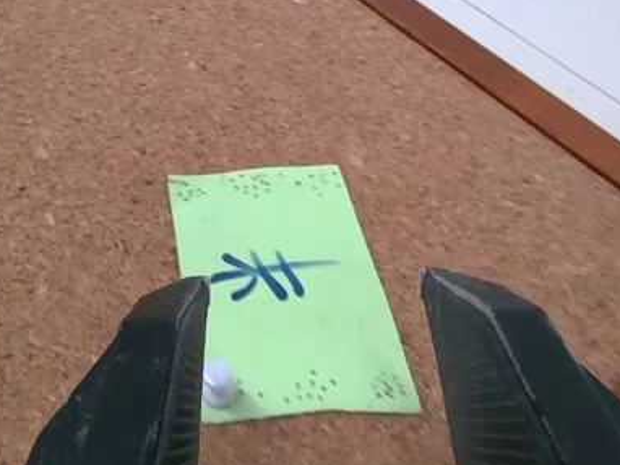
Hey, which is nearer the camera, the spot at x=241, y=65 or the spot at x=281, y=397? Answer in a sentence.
The spot at x=281, y=397 is nearer the lens.
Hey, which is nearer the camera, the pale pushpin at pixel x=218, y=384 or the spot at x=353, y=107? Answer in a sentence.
The pale pushpin at pixel x=218, y=384 is nearer the lens.
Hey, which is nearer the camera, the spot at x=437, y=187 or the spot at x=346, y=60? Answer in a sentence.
The spot at x=437, y=187 is nearer the lens.
